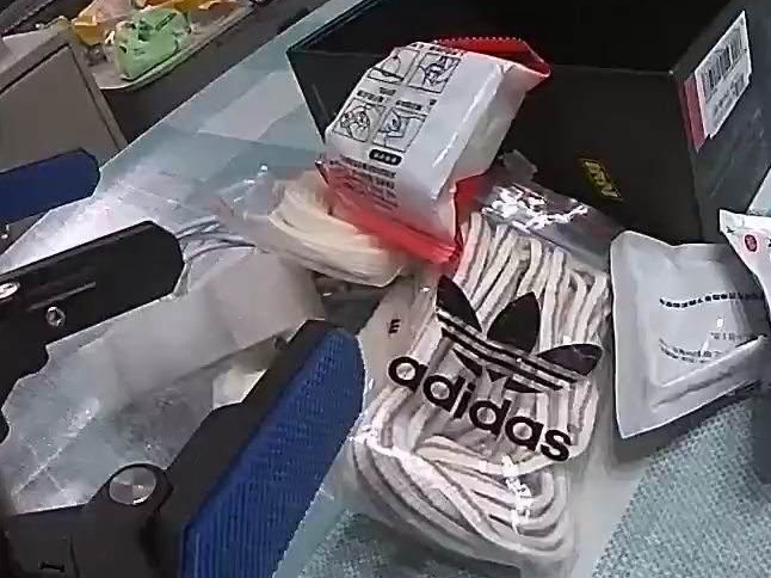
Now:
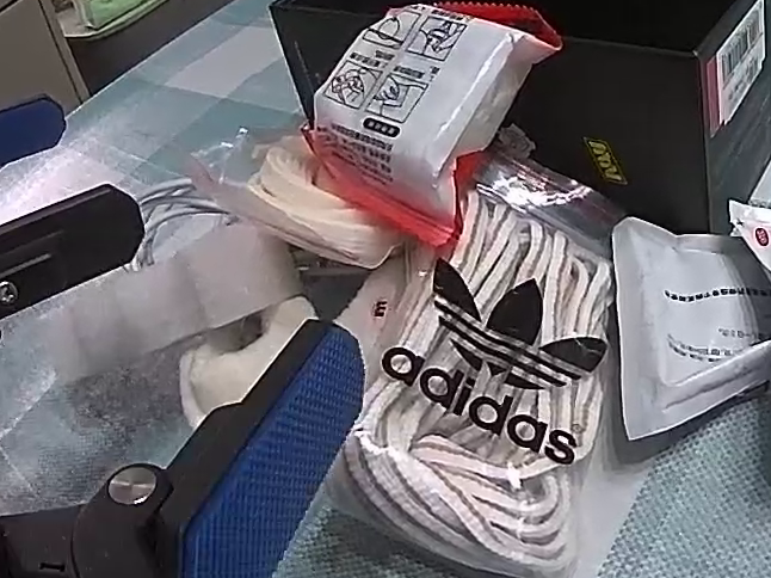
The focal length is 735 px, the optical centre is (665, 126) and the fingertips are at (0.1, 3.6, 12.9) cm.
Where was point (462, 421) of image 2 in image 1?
[466, 424]
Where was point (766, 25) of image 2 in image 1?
[751, 41]
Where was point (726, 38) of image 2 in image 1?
[704, 56]
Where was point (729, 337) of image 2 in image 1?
[721, 339]
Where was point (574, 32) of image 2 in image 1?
[561, 60]
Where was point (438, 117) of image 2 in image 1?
[436, 145]
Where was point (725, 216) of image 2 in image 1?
[715, 225]
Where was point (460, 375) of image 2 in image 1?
[461, 381]
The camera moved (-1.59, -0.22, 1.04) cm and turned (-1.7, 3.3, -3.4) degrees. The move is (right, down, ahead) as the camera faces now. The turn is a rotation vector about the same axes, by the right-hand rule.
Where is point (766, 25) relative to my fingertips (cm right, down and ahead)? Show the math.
Match in image 1: (751, 41)
Lens distortion: small
Corrected for the turn = (751, 41) rotated by (1.7, -3.3, 3.4) degrees = (714, 23)
Shift in x = 714 - 766 = -52 px
Pixels from centre = 714 - 665 = 49 px
Depth = (focal length * move right - pixels from centre * move ahead) / shift = (735 * (-1.59) - 49 * 1.04) / (-52) = (-1168.65 - 50.96) / (-52) = -1219.61 / (-52) = 23.5 cm
Right of the camera = (x - centre x) * depth / focal length = (766 - 665) * 23.5 / 735 = 3.2 cm
Down from the camera = (y - centre y) * depth / focal length = (25 - 126) * 23.5 / 735 = -3.2 cm
Offset = (right, down, depth) - fingertips = (3.2, -3.2, 23.5) - (0.1, 3.6, 12.9) = (3.1, -6.8, 10.6) cm
Is that point where the fingertips would close? no
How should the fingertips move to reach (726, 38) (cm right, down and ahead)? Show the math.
Match in image 1: (704, 56)
Lens distortion: small
Corrected for the turn = (704, 56) rotated by (1.7, -3.3, 3.4) degrees = (666, 35)
Shift in x = 666 - 726 = -60 px
Pixels from centre = 666 - 665 = 1 px
Depth = (focal length * move right - pixels from centre * move ahead) / shift = (735 * (-1.59) - 1 * 1.04) / (-60) = (-1168.65 - 1.04) / (-60) = -1169.69 / (-60) = 19.5 cm
Right of the camera = (x - centre x) * depth / focal length = (726 - 665) * 19.5 / 735 = 1.6 cm
Down from the camera = (y - centre y) * depth / focal length = (38 - 126) * 19.5 / 735 = -2.3 cm
Offset = (right, down, depth) - fingertips = (1.6, -2.3, 19.5) - (0.1, 3.6, 12.9) = (1.5, -5.9, 6.6) cm
Is that point where the fingertips would close? no
